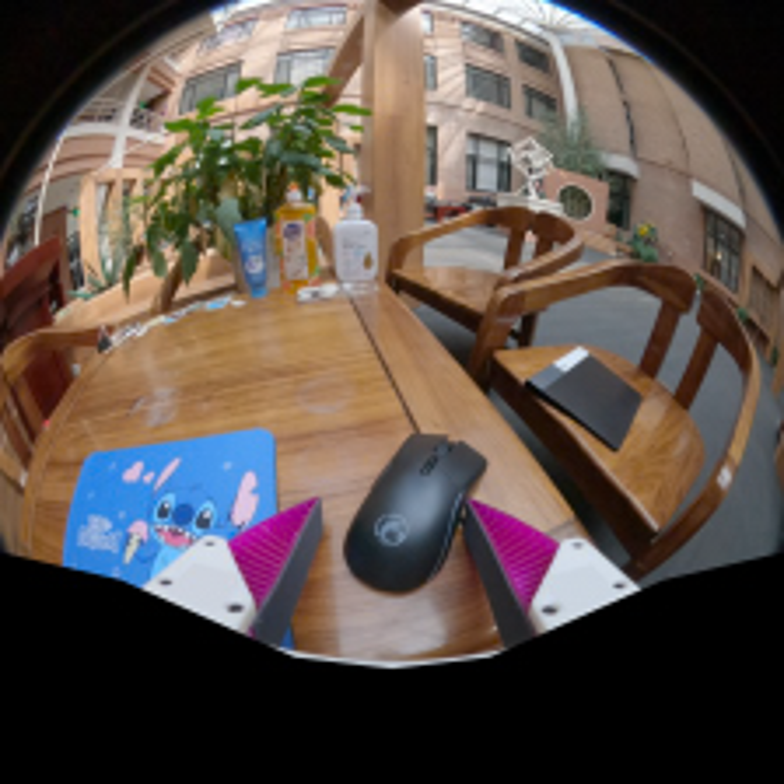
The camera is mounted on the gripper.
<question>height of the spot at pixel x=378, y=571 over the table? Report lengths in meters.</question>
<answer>about 0.017 m</answer>
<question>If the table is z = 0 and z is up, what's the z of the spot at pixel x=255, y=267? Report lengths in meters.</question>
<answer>about 0.061 m</answer>
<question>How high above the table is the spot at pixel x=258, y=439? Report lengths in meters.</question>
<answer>about 0.000 m</answer>
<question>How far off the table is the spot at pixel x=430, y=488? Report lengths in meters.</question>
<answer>about 0.037 m</answer>
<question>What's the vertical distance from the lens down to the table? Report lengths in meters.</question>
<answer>about 0.188 m</answer>
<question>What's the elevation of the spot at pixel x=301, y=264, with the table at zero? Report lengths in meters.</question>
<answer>about 0.054 m</answer>
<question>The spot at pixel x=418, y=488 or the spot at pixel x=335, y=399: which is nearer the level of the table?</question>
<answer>the spot at pixel x=335, y=399</answer>
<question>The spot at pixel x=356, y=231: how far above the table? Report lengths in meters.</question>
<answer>about 0.110 m</answer>
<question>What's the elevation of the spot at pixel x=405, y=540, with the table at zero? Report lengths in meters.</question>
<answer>about 0.030 m</answer>
